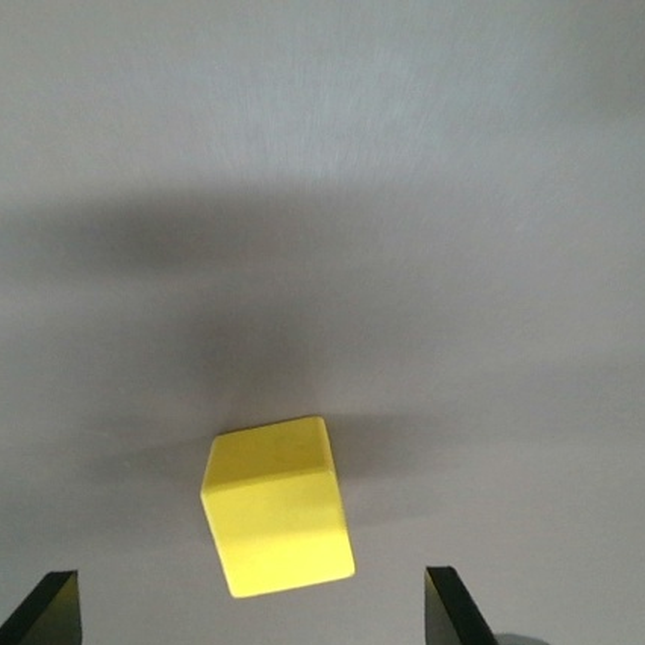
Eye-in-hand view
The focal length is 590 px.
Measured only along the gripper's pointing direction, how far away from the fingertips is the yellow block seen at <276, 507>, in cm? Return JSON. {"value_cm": 5.4}
